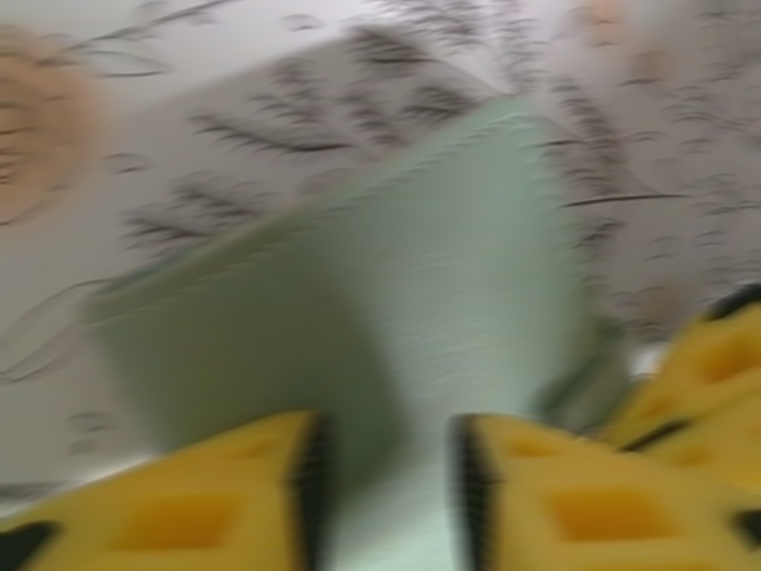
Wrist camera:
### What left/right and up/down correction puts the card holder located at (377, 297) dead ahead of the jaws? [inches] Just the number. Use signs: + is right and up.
(-0.1, 0.6)

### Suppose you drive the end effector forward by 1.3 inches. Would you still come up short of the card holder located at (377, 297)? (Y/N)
N

